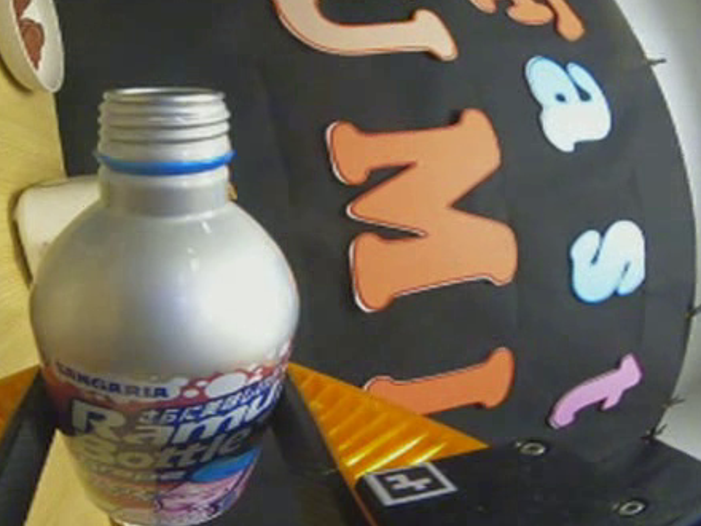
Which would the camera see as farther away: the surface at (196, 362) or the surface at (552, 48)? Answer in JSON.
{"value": "surface at (552, 48)"}
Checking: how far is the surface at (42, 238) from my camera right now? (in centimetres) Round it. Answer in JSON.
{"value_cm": 36}
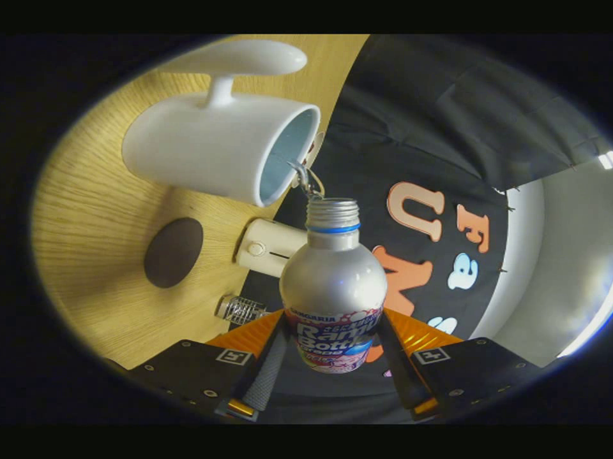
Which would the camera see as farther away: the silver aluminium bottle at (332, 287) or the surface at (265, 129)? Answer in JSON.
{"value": "silver aluminium bottle at (332, 287)"}
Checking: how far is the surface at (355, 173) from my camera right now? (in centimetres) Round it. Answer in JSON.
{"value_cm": 68}
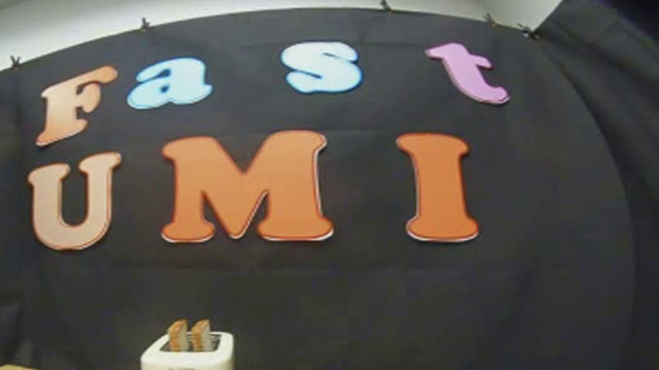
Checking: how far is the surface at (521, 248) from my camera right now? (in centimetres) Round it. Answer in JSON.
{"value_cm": 77}
